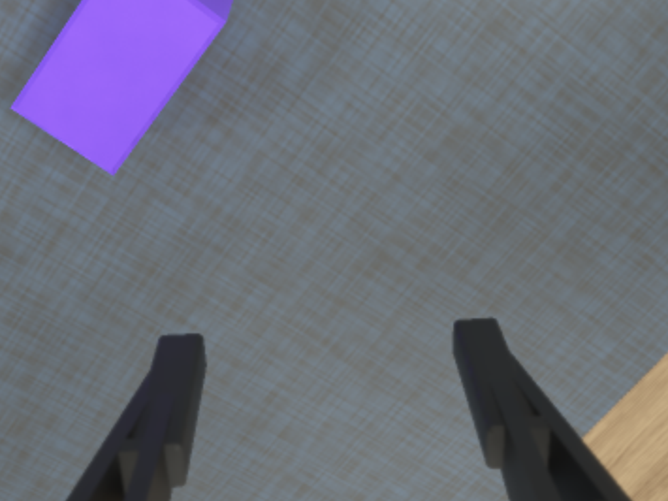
Pixel (420, 153) lies at a distance from the block at (125, 51) of about 95 millimeters.
In camera coordinates, the block at (125, 51) has a depth of 218 millimeters.
Pixel (79, 23) has a depth from the camera of 214 millimeters.
Pixel (356, 390) and pixel (433, 185) are 79 millimeters apart.
The photo places pixel (661, 31) at a depth of 254 millimeters.
